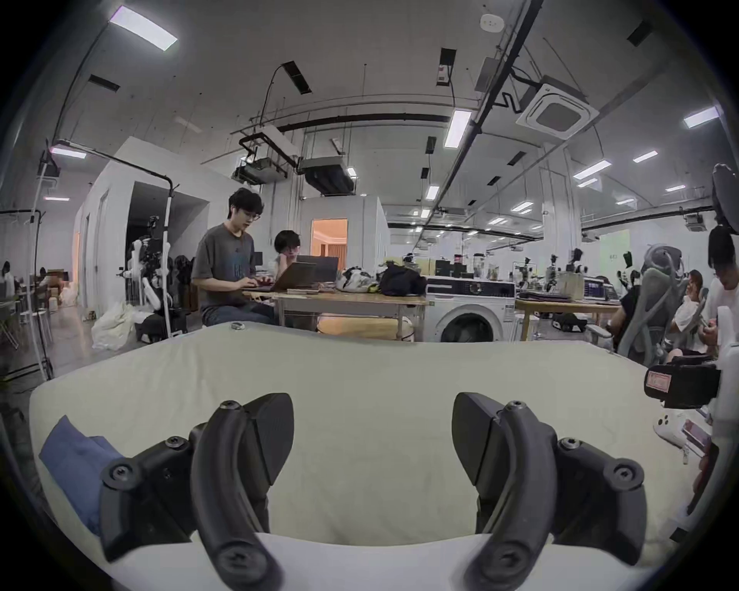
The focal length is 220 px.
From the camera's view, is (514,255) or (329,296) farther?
(514,255)

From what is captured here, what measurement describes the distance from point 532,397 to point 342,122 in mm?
4473

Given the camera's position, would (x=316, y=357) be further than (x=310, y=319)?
No

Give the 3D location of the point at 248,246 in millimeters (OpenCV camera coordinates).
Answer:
(-858, -355, 1370)

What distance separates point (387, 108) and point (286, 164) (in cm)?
310.6

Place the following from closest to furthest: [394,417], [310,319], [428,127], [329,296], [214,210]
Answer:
[394,417] < [329,296] < [310,319] < [214,210] < [428,127]

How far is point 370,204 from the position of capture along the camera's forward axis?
5998mm

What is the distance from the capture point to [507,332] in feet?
3.917

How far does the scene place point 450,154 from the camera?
614.5cm

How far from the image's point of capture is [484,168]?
6.544m

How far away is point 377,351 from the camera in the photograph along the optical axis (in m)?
0.804

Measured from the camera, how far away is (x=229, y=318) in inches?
45.01

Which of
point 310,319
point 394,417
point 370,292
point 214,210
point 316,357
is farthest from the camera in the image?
point 214,210

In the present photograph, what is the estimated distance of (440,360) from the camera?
718 millimetres

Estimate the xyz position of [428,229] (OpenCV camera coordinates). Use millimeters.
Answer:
(2196, -2532, 7829)

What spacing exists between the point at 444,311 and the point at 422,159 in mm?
7490

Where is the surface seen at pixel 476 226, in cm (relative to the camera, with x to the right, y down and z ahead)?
(422.3, -278.0, 774.0)

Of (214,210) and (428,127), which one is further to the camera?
(428,127)

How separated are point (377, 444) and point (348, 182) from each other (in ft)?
19.970

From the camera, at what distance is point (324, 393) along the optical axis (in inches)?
18.74

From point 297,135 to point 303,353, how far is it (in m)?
6.545

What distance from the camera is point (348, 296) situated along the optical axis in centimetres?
113.4

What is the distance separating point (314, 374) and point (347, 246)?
5.822 meters
